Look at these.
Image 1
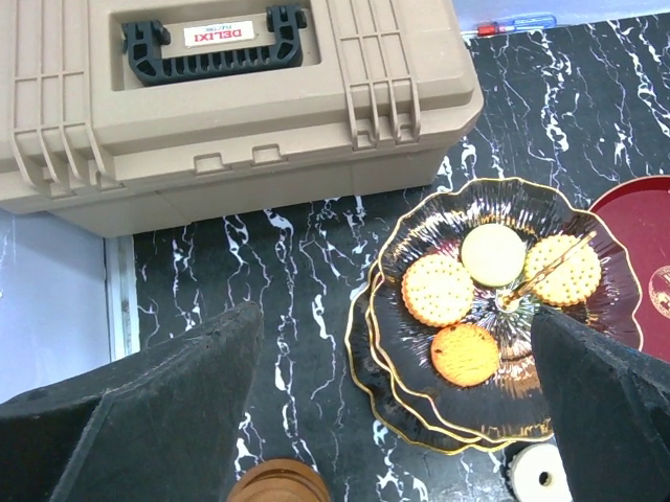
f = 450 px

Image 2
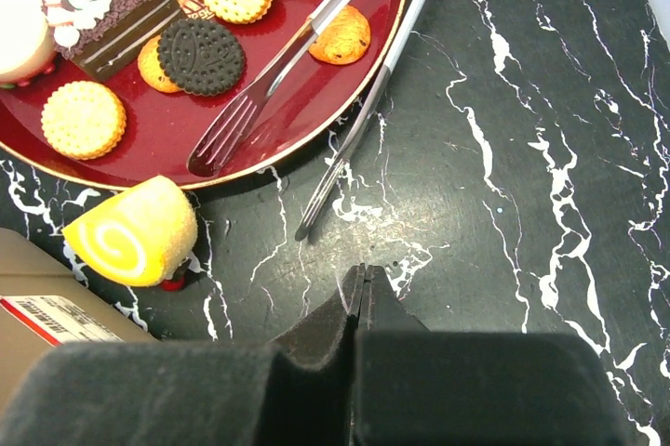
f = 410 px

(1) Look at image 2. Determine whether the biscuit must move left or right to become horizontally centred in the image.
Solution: Right
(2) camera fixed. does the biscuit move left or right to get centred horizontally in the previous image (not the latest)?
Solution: Left
